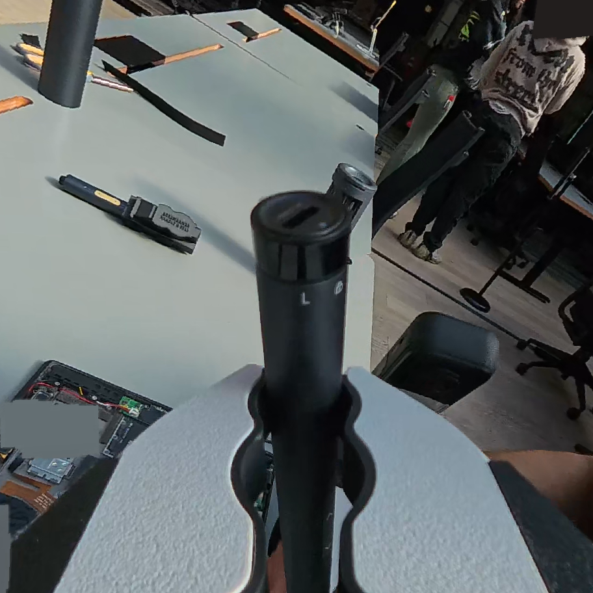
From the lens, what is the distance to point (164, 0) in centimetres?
563.6

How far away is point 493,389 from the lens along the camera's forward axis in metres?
2.757

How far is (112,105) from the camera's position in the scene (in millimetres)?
1007

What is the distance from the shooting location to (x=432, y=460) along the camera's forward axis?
0.088 metres

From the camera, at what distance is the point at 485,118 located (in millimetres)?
2361

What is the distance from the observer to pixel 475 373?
24.4 centimetres

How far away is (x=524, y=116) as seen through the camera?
2409 millimetres

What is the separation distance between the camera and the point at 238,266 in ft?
2.472

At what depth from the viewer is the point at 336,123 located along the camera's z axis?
188.1 centimetres

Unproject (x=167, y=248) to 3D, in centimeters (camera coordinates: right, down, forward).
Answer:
(-16.2, -4.6, 69.8)

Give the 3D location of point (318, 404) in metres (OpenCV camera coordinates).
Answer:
(0.005, 0.024, 0.109)
